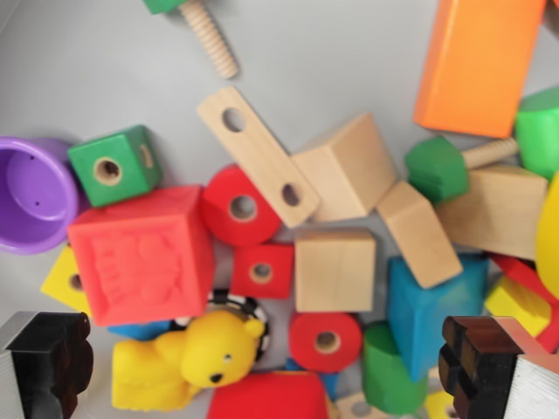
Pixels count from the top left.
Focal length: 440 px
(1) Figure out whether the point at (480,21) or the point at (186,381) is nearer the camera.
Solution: point at (480,21)
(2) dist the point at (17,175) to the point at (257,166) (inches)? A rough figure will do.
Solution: 5
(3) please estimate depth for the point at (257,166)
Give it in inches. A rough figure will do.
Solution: 9
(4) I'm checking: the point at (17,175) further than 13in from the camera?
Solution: No.
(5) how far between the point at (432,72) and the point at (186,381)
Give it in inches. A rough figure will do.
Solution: 9
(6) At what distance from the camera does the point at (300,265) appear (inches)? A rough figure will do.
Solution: 10
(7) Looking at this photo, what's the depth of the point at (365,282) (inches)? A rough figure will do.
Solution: 10
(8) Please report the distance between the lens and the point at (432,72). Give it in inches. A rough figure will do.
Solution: 9
